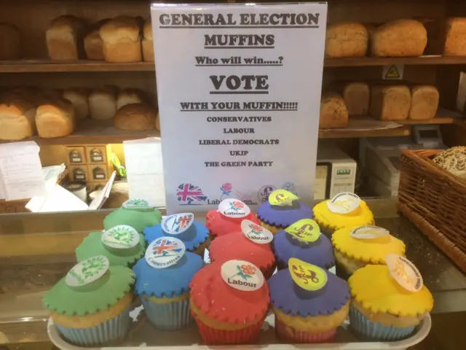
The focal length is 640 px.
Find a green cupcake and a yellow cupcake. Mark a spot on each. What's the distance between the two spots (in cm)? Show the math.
Green cupcake: pixel (113, 246), depth ≈ 68.7 cm
Yellow cupcake: pixel (364, 247), depth ≈ 68.7 cm
Gap in the image plane ≈ 27.0 cm
Depth gap = 68.7 - 68.7 = 0.0 cm
Total distance = √(gap in the image plane² + depth gap²) = √(27.0² + 0.0²) = 27.0 cm
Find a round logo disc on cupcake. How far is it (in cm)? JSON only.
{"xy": [87, 271], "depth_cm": 63.1}
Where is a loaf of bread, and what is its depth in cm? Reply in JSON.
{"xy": [399, 39], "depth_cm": 153.2}
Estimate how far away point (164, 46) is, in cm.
75.3
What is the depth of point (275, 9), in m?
0.75
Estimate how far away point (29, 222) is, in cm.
87.5
